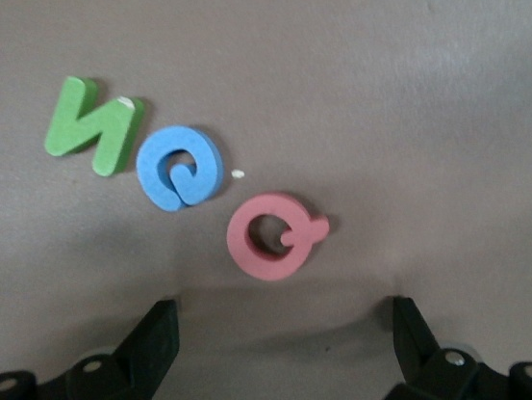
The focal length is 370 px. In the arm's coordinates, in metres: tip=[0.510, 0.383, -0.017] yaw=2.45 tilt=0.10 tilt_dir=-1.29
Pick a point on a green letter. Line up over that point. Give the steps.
Green letter: at (80, 124)
Where the gripper would land: (285, 305)
Gap right in the picture ≈ -0.073 m
Gap up in the picture ≈ 0.079 m
Picture right, in the arm's axes = (cos(yaw), sin(yaw)) = (cos(2.45), sin(2.45)) = (-0.770, 0.638)
Picture up, in the arm's axes = (-sin(yaw), cos(yaw)) = (-0.638, -0.770)
Move = gap right × picture right + gap up × picture up = -0.073 × (-0.770, 0.638) + 0.079 × (-0.638, -0.770) = (0.006, -0.107) m
New position = tip + move = (0.510, 0.383) + (0.006, -0.107) = (0.516, 0.276) m
Distance to move = √(0.006² + (-0.107)²) = 0.107 m
Already lined up (within 0.02 m)? 0.107 ≥ 0.02, so no
